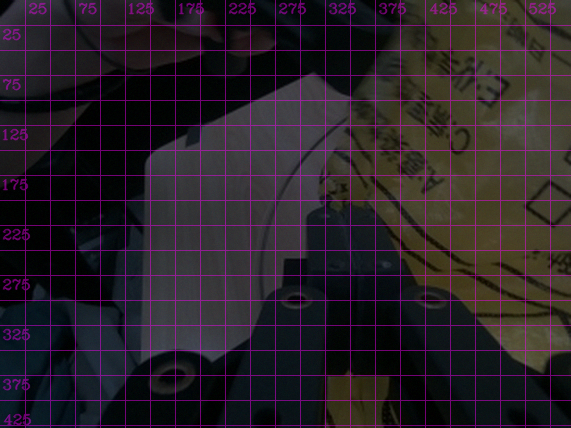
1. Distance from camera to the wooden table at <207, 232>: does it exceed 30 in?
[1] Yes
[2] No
2
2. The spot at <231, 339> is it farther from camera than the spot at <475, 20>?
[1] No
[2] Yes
2
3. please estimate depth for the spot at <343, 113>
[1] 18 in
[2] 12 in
1
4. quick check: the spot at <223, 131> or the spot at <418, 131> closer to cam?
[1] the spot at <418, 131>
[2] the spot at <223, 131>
1
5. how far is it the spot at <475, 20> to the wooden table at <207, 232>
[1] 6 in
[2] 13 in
2
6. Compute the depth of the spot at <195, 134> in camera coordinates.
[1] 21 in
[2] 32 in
1
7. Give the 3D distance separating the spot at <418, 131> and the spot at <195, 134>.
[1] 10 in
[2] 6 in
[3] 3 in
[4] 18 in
4
